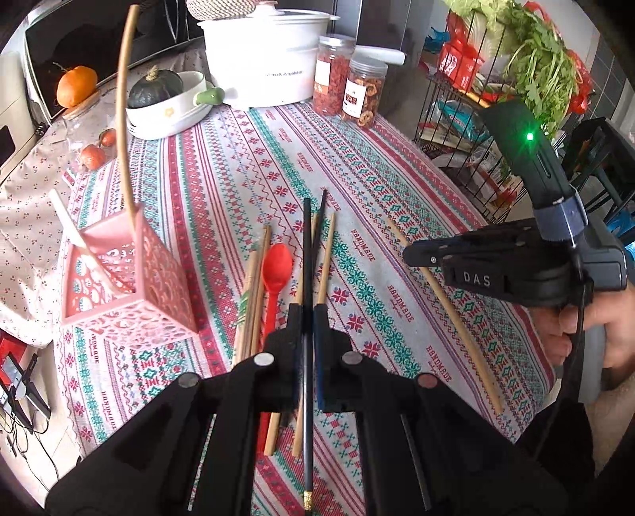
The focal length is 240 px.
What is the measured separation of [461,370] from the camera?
0.175 m

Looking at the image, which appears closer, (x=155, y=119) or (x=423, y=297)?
(x=423, y=297)

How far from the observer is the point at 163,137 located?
33.5 centimetres

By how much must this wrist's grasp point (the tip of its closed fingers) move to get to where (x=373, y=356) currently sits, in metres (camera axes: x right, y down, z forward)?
(0.058, 0.056, 0.059)

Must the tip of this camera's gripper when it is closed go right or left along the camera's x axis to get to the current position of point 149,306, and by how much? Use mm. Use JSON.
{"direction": "left", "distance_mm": 93}

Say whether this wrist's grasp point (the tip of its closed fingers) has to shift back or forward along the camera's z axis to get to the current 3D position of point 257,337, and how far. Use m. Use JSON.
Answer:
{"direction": "forward", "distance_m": 0.062}

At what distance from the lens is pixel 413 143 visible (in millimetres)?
359

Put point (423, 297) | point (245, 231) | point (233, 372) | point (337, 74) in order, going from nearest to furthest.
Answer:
point (233, 372) → point (423, 297) → point (245, 231) → point (337, 74)

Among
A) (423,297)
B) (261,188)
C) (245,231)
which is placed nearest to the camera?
(423,297)

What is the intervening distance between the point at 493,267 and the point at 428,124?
1.756 ft

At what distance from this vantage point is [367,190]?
29.1 centimetres

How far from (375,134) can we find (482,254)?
315 mm

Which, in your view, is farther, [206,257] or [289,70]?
[289,70]

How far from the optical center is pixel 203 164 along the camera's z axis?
0.991 feet

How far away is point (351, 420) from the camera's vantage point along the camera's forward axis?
0.160m

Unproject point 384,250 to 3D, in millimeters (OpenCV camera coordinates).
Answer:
(81, 1, 246)

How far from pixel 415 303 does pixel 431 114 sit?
50.3 centimetres

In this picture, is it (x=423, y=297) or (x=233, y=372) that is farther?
(x=423, y=297)

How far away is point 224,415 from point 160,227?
0.830 feet

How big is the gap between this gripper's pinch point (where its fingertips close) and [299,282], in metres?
0.091

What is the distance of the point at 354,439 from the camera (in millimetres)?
150

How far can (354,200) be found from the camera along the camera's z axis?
0.281 metres

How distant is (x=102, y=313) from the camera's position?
9.8 cm

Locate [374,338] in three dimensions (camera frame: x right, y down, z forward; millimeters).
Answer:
(59, 77, 199)

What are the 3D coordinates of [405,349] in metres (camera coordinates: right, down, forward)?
(0.088, 0.089, 0.192)

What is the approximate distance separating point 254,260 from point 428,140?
470 mm

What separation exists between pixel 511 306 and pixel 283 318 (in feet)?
0.855
